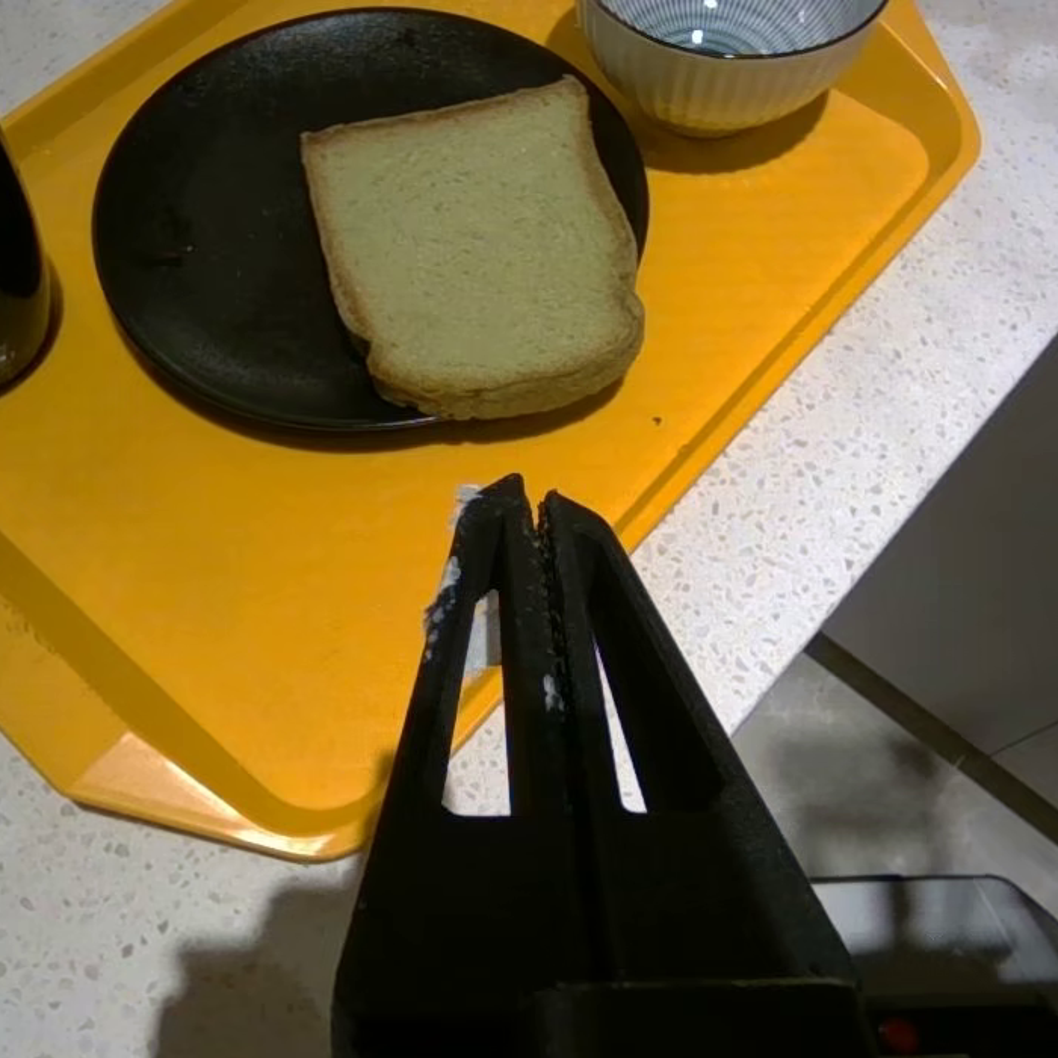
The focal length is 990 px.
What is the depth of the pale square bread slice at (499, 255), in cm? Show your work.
Actual size ≈ 10.2 cm
Endpoints: (332, 291), (629, 228)
Size in the image = √((629 − 332)² + (291 − 228)²) = 304 px
Distance from the camera = focal length × actual size ÷ size in the image = 990 × 10.2 ÷ 304 = 33.2 cm
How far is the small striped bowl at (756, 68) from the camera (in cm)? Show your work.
Actual size ≈ 8.6 cm
Endpoints: (602, 68), (847, 68)
Size in the image = 847 − 602 = 245 px
Distance from the camera = focal length × actual size ÷ size in the image = 990 × 8.6 ÷ 245 = 34.8 cm
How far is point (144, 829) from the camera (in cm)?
28.4
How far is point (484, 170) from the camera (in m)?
0.356
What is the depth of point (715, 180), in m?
0.387
